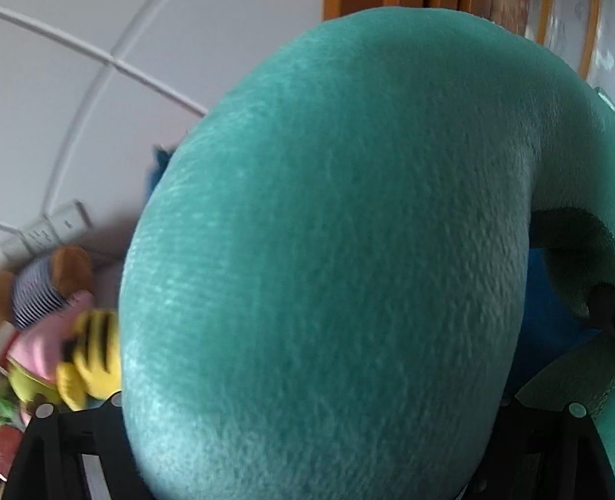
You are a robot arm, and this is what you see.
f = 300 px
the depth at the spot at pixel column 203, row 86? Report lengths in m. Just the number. 0.525
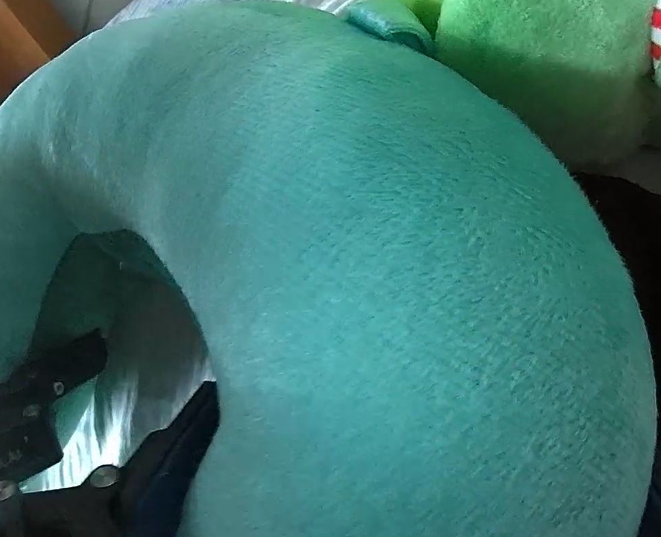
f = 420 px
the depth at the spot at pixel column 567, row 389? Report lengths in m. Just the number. 0.052
